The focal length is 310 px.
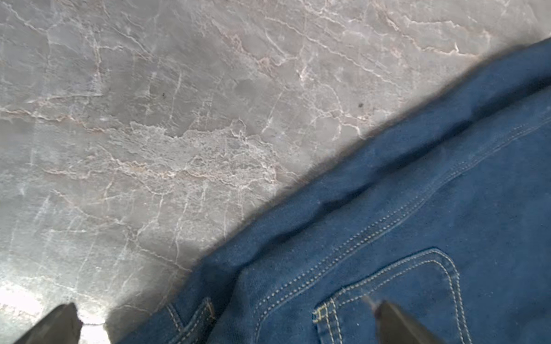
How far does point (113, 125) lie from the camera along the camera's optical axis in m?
0.159

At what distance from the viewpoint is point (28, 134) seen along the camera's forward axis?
0.141 meters

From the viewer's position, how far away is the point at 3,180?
138 millimetres

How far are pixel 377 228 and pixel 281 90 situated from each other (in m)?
0.116

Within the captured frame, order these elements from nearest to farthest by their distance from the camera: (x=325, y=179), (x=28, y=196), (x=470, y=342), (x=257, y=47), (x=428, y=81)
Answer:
(x=28, y=196) → (x=257, y=47) → (x=325, y=179) → (x=428, y=81) → (x=470, y=342)

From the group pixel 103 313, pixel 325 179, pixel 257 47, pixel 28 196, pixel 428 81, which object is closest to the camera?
pixel 28 196

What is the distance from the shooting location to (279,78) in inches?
8.00

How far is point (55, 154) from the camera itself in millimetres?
148

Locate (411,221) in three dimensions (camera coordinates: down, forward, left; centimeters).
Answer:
(3.3, 25.6, -9.8)

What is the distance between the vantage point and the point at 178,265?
0.186 metres

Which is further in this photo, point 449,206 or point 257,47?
point 449,206

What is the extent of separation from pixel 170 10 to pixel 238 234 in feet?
0.441

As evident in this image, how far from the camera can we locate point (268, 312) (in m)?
0.207

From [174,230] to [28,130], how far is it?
0.309ft

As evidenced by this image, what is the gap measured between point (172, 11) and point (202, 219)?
0.388ft

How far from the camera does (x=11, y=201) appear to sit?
141mm

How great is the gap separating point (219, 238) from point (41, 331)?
0.407 feet

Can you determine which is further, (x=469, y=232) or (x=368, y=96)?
(x=469, y=232)

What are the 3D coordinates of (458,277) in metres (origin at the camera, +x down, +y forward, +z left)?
(0.078, 0.289, -0.145)

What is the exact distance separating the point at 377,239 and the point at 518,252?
0.159 metres

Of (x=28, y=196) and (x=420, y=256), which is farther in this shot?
(x=420, y=256)

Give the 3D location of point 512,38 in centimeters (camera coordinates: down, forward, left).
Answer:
(-11.2, 30.2, -20.5)

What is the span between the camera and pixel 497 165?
290 millimetres
